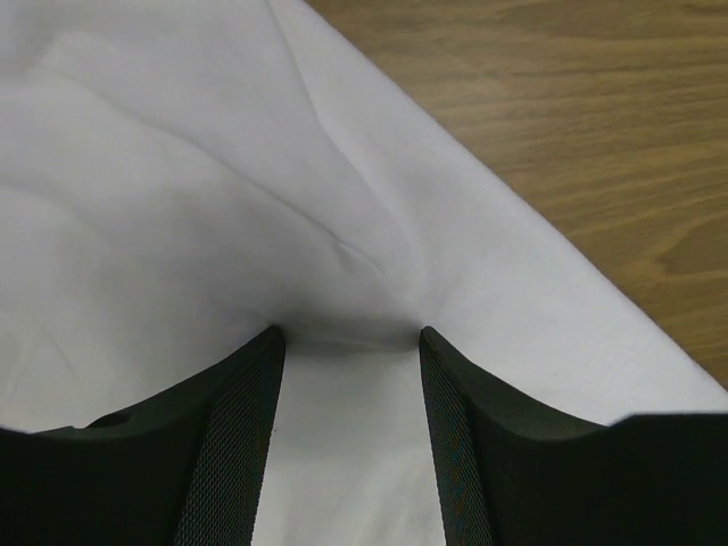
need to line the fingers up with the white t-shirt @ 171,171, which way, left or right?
Should be left.

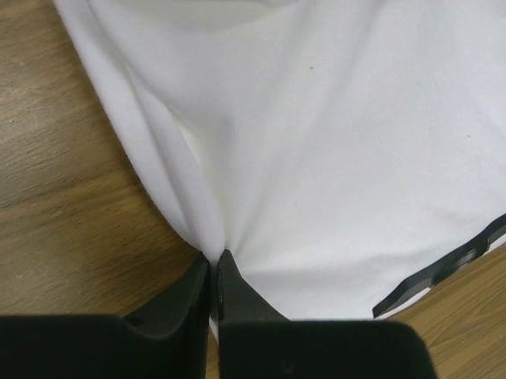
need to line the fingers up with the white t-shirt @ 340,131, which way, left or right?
Should be right.

